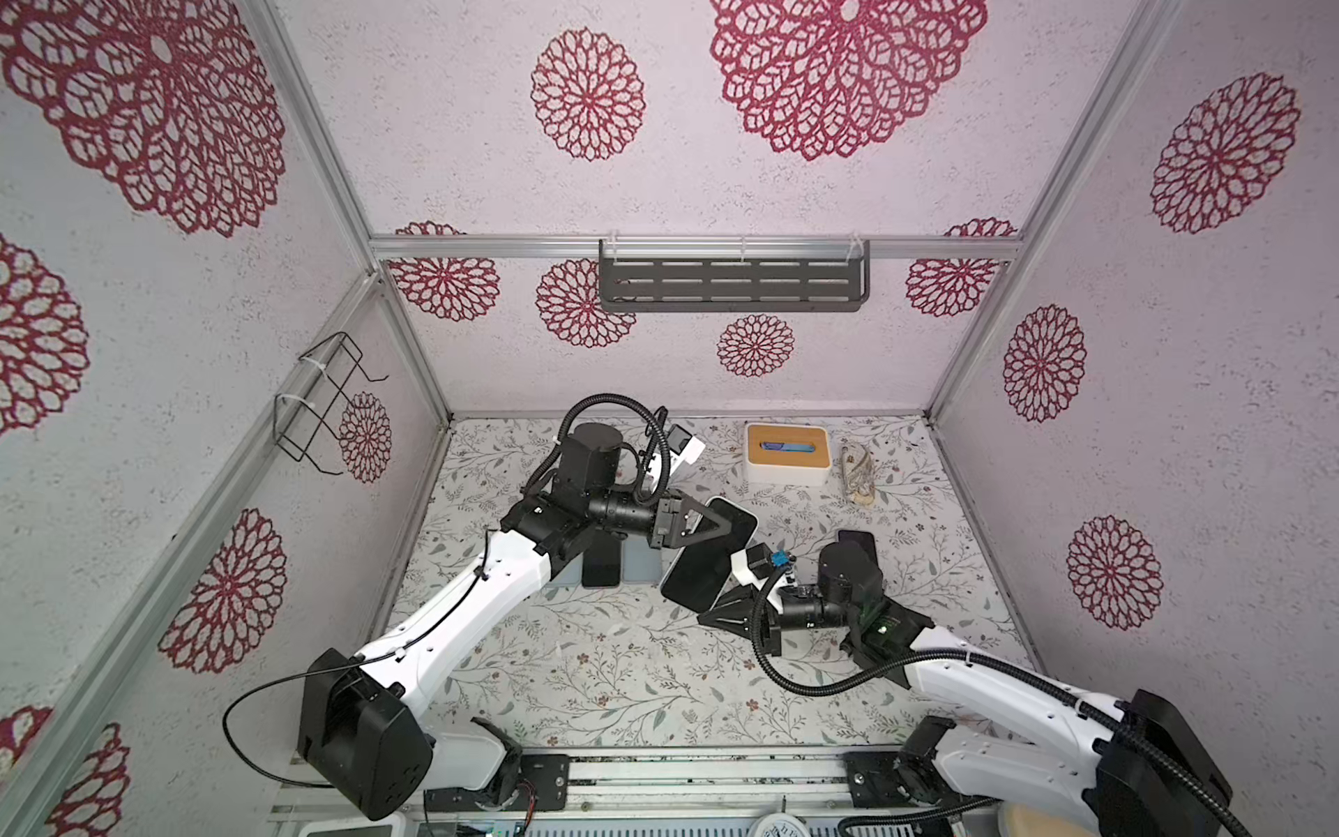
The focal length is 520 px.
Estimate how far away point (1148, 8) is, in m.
0.691
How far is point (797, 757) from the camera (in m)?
0.790
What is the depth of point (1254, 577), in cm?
60.6
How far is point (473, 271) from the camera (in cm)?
99.7
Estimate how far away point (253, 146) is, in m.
0.699
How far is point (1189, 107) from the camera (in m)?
0.667
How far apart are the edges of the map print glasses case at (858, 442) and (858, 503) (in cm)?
14.7
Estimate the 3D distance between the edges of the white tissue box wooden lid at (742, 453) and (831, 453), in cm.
18.7
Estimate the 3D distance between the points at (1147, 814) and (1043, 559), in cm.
62.7
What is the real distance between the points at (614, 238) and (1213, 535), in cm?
95.8
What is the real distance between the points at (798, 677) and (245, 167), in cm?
108.8
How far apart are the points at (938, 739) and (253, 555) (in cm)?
93.8
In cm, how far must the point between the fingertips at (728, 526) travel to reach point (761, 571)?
7.8
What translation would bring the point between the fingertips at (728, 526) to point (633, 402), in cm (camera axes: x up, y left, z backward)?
14.3, 11.2, 12.7
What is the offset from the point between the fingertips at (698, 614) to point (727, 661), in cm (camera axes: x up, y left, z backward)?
-13.4, -6.1, -18.9
